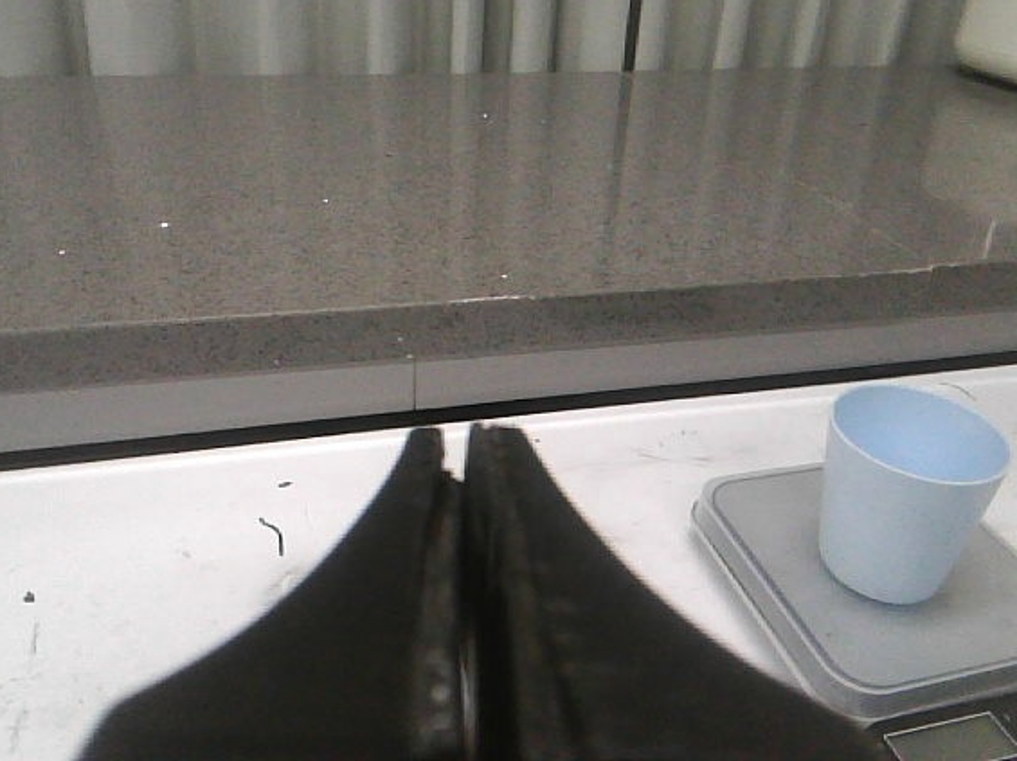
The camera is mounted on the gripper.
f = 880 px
### Does a rightward nudge carry the cup away from the centre or toward the centre of the image?
Away from the centre.

### Because of the scale at x=944, y=671, which side of the frame is the risky lane, left or right?
Right.

